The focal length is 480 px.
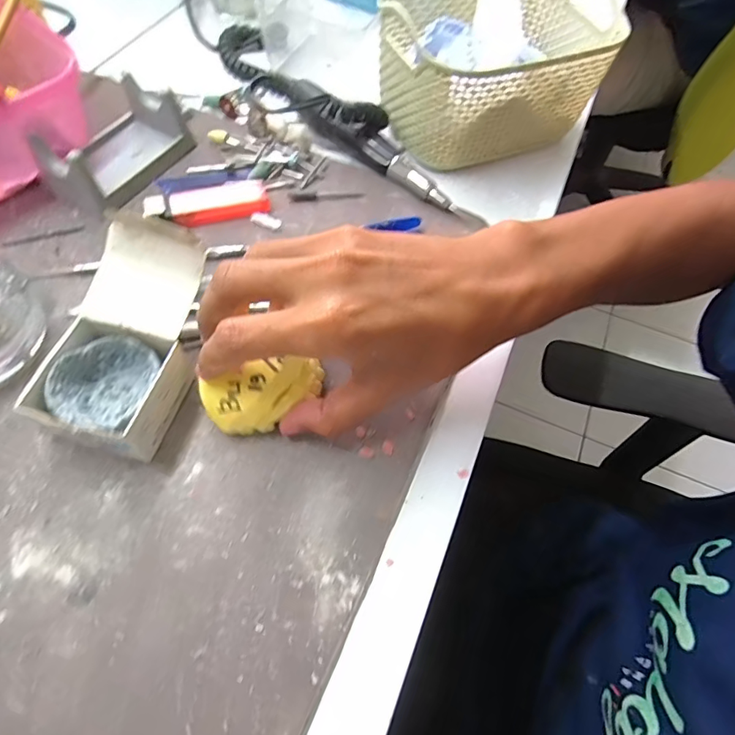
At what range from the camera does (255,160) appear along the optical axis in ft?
1.185

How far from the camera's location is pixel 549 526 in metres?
0.474

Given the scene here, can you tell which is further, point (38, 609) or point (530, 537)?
point (530, 537)

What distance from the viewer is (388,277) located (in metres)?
0.206

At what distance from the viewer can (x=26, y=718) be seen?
0.190 meters

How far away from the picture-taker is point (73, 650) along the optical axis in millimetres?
202

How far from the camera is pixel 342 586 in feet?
0.727

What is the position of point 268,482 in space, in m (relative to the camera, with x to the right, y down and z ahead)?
(-0.050, 0.058, 0.243)

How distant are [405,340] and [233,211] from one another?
0.188 meters

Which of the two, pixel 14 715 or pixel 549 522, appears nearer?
pixel 14 715

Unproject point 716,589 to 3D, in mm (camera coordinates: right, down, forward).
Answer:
(183, 117, 248)

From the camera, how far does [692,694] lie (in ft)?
0.703

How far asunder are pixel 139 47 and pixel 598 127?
1020mm

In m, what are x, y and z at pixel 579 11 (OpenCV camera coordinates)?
(0.162, -0.271, 0.366)

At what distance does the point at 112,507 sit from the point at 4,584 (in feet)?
0.165

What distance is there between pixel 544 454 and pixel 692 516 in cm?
34.0

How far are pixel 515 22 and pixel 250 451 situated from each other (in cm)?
33.7

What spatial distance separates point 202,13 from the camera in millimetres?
472

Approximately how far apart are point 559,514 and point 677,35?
0.997m

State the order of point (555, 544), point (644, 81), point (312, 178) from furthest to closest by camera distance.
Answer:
point (644, 81)
point (555, 544)
point (312, 178)

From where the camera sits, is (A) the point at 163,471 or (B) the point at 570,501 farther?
(B) the point at 570,501

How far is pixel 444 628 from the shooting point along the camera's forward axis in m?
0.420

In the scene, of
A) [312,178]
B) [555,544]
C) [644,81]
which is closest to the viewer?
[312,178]
